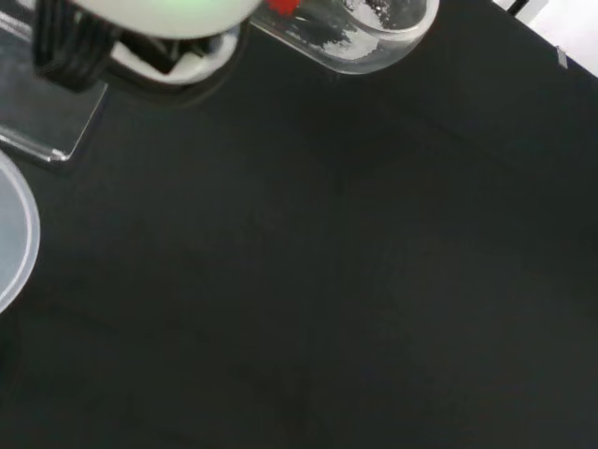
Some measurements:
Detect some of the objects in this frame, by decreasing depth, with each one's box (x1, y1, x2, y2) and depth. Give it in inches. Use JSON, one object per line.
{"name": "clear plastic tray", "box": [0, 11, 107, 165], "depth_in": 16.4}
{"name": "translucent plastic container", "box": [0, 152, 40, 312], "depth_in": 9.3}

